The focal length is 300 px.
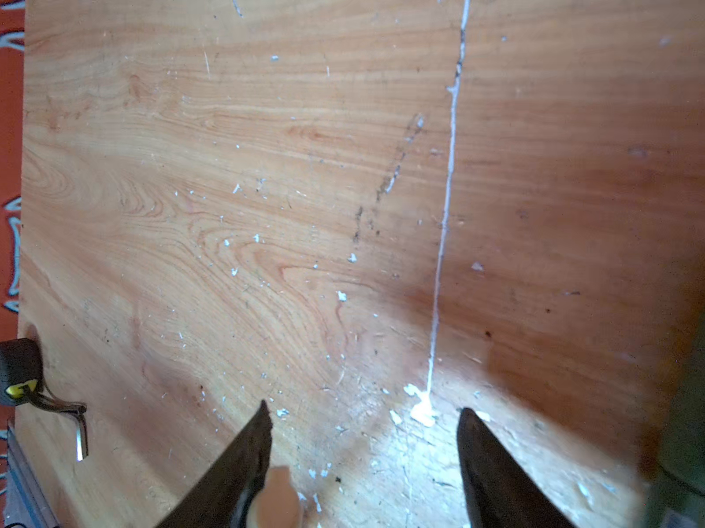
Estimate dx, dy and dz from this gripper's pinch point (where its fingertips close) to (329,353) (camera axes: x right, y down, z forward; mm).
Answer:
(-14, -7, 53)

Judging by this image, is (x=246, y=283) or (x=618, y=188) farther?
(x=246, y=283)

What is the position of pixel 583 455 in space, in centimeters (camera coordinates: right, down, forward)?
(7.5, 5.8, 9.5)

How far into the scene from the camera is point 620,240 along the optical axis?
8.7cm

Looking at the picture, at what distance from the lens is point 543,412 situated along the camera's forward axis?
0.100 m

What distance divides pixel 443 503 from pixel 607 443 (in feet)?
0.212

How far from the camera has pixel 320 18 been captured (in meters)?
0.141

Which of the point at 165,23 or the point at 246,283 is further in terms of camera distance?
the point at 165,23

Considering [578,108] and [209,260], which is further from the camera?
[209,260]

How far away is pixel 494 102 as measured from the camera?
0.103 meters

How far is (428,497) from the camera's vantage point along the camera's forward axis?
125mm

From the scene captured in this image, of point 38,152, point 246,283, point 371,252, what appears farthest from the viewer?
point 38,152

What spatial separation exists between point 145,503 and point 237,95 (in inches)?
12.17

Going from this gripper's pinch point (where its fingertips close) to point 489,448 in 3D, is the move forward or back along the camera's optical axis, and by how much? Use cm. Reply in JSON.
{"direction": "back", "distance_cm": 2.2}

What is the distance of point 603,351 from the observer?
91 millimetres

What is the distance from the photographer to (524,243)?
0.101 meters

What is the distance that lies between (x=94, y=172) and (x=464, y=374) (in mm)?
354

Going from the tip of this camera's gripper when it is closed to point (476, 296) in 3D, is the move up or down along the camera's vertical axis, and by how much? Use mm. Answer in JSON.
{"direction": "up", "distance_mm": 36}

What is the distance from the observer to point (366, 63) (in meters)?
0.130

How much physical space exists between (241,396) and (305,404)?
52 mm

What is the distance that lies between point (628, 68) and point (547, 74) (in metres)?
0.021

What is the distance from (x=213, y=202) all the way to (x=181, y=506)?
0.162 metres

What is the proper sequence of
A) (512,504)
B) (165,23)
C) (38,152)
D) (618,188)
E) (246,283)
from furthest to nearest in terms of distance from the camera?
(38,152), (165,23), (246,283), (618,188), (512,504)

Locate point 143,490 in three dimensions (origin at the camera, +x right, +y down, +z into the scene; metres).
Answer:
(-0.174, 0.178, 0.259)

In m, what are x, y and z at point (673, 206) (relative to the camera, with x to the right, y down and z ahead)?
(0.092, -0.015, 0.080)

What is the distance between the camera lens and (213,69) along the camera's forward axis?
0.611 ft

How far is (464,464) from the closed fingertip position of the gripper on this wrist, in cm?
3.2
